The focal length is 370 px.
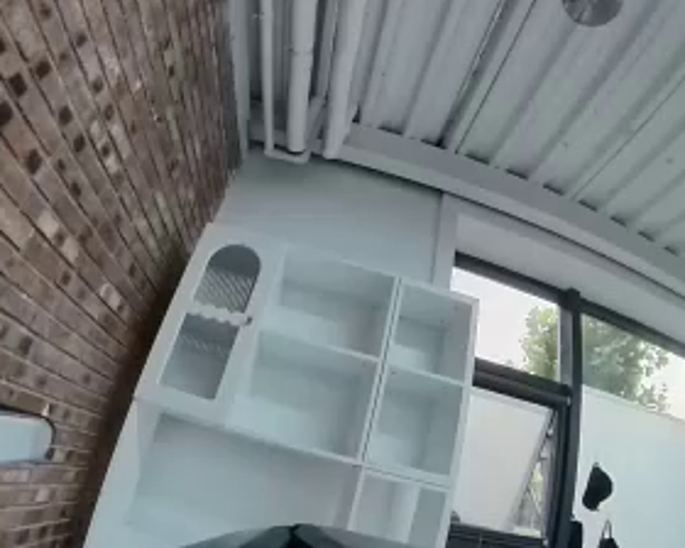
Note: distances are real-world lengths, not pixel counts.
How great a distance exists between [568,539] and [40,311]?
236.1 centimetres

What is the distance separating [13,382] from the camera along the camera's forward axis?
577 mm

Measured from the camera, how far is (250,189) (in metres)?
1.818

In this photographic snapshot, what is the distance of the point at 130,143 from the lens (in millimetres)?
876

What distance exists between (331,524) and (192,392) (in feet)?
2.277

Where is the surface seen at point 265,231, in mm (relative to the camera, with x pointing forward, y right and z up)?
(1703, -354, 204)

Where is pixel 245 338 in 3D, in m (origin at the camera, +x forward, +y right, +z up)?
(1.060, -0.288, -0.190)

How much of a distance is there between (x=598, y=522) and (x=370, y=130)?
8.160ft

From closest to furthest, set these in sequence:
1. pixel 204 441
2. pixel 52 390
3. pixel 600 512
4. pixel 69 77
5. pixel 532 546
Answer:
pixel 69 77 → pixel 52 390 → pixel 204 441 → pixel 532 546 → pixel 600 512

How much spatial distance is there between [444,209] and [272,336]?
1229 mm

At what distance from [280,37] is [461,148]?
1061 millimetres

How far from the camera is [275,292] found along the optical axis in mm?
1258

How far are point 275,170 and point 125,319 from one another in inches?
45.29

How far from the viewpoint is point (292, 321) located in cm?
140.5

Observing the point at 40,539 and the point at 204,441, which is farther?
the point at 204,441

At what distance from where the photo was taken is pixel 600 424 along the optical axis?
187.6 centimetres

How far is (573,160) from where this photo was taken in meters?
1.833

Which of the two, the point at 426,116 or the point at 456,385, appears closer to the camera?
the point at 456,385

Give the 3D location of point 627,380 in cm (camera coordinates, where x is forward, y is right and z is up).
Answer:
(210.0, 191.7, -62.0)

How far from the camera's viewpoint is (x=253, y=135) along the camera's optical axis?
6.183 feet

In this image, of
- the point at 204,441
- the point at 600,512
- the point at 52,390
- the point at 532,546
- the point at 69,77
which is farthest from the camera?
the point at 600,512

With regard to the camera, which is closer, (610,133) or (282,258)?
(282,258)

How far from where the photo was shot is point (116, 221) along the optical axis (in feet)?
2.916
